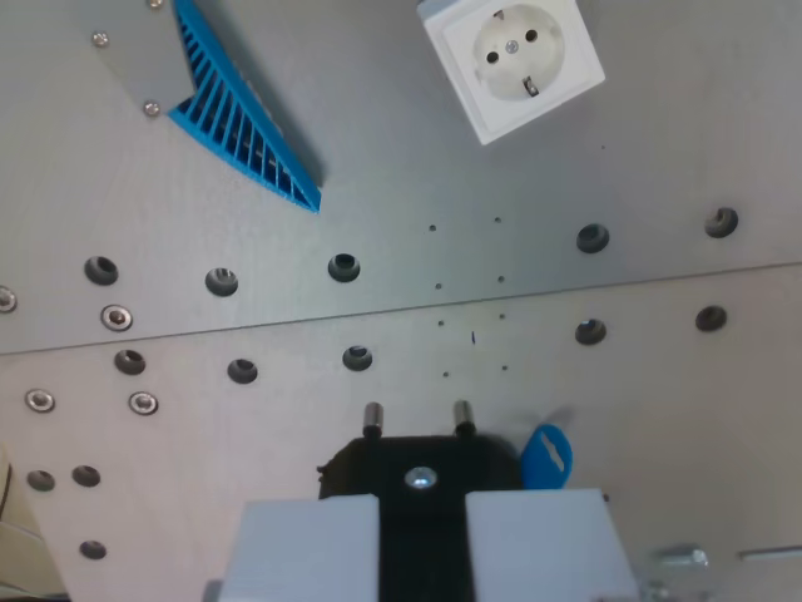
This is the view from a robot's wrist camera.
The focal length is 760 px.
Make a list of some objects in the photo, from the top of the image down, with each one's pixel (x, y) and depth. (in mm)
metal bolt: [100, 39]; 329 mm
white power socket: [509, 64]; 347 mm
metal bolt: [151, 108]; 344 mm
blue plastic bracket: [223, 114]; 361 mm
metal bolt: [8, 299]; 433 mm
metal bolt: [115, 317]; 440 mm
metal bolt: [41, 401]; 467 mm
metal bolt: [143, 403]; 469 mm
blue plastic loop: [538, 469]; 473 mm
metal rod: [752, 554]; 543 mm

